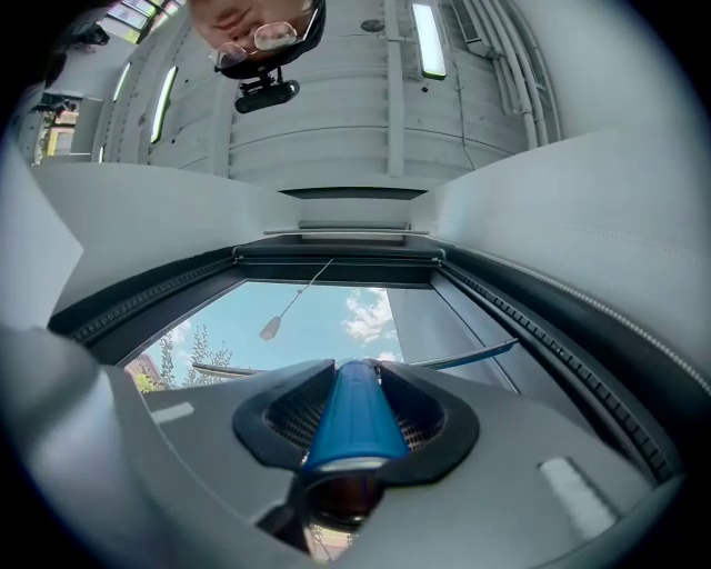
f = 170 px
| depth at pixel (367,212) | 112.3 cm |
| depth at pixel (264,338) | 36.3 cm |
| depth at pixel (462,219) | 44.9 cm |
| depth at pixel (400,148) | 107.0 cm |
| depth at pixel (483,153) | 115.9 cm |
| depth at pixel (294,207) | 100.6 cm |
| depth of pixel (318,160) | 128.2 cm |
